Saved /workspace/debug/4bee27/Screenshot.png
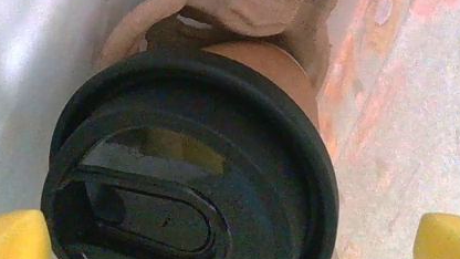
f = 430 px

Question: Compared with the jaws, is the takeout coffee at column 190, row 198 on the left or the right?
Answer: left

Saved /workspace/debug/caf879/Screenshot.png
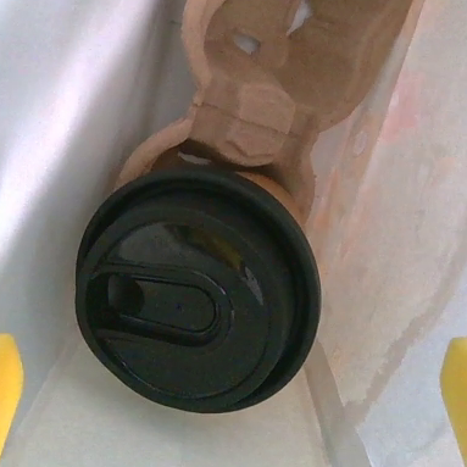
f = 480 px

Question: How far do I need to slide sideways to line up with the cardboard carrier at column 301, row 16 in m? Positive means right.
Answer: 0.035

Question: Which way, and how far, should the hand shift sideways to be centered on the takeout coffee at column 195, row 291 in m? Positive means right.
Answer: -0.011

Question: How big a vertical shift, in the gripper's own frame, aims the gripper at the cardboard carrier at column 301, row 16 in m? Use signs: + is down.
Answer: -0.040

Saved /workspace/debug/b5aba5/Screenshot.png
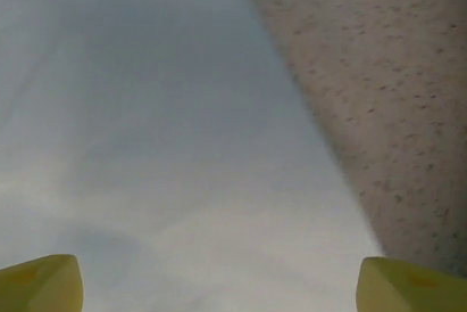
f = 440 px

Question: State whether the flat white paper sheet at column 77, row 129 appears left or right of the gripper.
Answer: left

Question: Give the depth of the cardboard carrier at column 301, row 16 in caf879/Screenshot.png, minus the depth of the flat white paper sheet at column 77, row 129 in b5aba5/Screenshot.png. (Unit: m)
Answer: 0.087

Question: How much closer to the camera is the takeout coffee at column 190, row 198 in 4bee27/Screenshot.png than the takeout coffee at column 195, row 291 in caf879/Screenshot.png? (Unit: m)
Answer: 0.045

